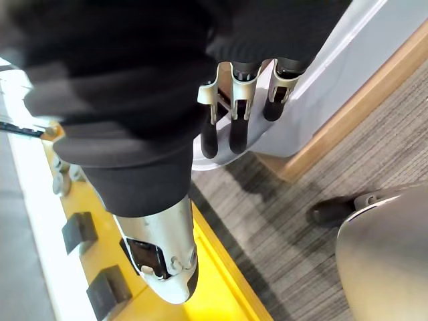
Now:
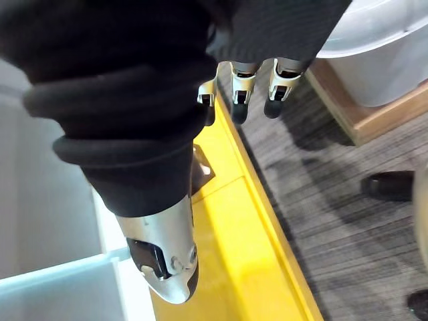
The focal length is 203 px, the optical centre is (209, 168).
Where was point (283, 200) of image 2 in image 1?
[247, 246]
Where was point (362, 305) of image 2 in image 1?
out of view
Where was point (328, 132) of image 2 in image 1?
[266, 175]
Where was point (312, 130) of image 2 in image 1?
[254, 174]
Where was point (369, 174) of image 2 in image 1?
[310, 205]
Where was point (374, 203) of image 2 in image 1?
[323, 231]
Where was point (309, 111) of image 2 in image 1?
[247, 158]
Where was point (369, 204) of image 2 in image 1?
[319, 233]
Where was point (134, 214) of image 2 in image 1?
on the gripper
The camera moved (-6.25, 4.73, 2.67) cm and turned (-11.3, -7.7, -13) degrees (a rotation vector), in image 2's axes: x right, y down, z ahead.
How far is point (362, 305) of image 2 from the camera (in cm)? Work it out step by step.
Match in image 1: out of view, so can't triangulate
Estimated depth ≈ 47.7 cm
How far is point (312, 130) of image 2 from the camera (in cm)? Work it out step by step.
Match in image 1: (254, 174)
Lens distortion: small
With the camera's turn undone = (254, 174) rotated by (11.3, 7.7, 13) degrees = (286, 147)
Parallax in x = 286 − 312 = -26 px
Pixels from centre = 286 − 209 = 77 px
Depth = (focal length × move right − pixels from centre × move ahead) / parallax = (203 × (-6.25) − 77 × 2.67) / (-26) = (-1268.75 − 205.59) / (-26) = -1474.34 / (-26) = 56.7 cm
